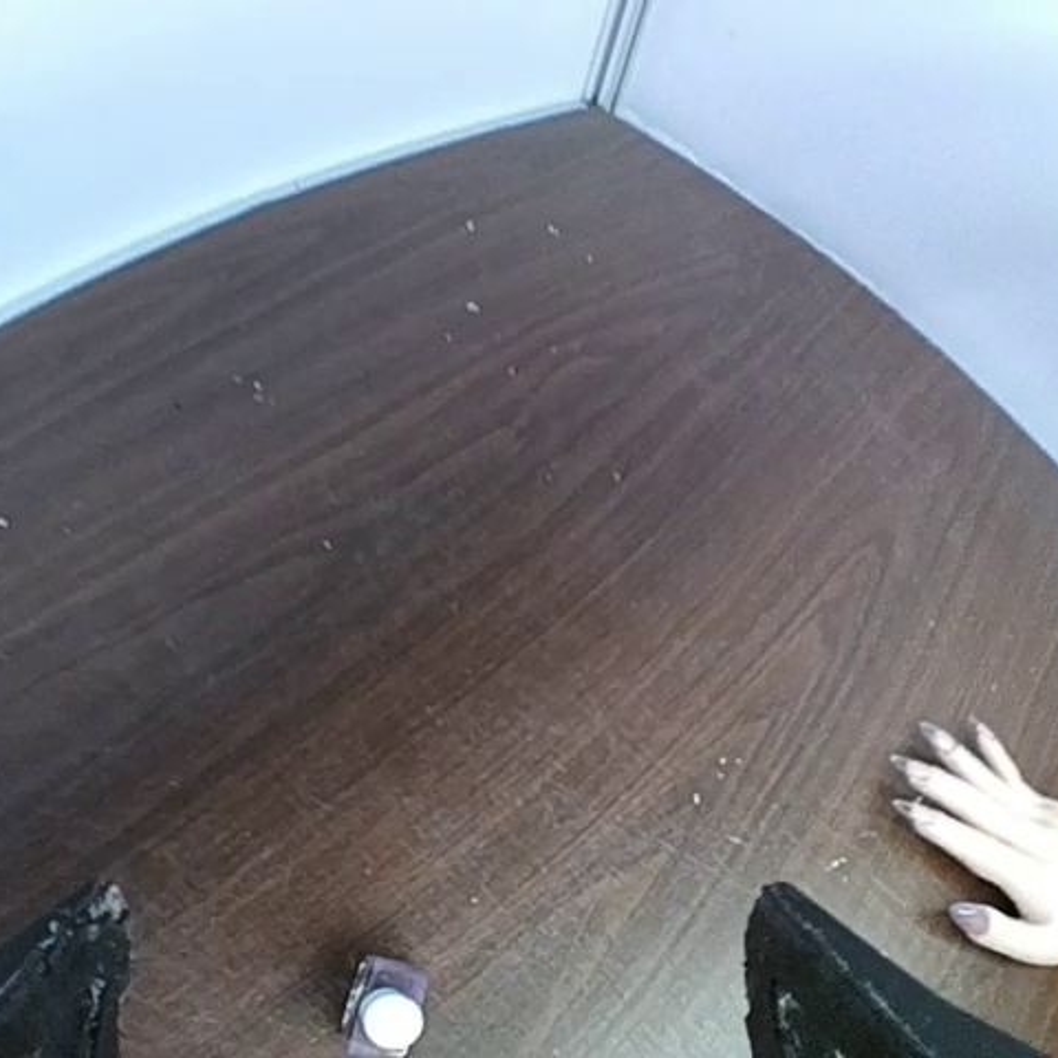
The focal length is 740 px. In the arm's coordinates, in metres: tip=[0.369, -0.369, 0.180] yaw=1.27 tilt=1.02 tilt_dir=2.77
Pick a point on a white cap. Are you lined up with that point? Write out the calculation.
White cap: at (391, 1019)
Going straight down, the gripper lands at: (383, 966)
Error right in the image ≈ 0.001 m
Error up in the image ≈ -0.016 m
Image right, in the arm's axes = (cos(yaw), sin(yaw)) = (cos(1.27), sin(1.27)) = (0.296, 0.955)
Image up, in the arm's axes = (-sin(yaw), cos(yaw)) = (-0.955, 0.296)
Move = error right · image right + error up · image up = 0.001 · (0.296, 0.955) + (-0.016) · (-0.955, 0.296) = (0.016, -0.004) m
Target = tip + move = (0.369, -0.369) + (0.016, -0.004) = (0.385, -0.373) m
Distance to move = √(0.016² + (-0.004)²) = 0.016 m
Lined up (within 0.02 m)? 0.016 < 0.02, so yes
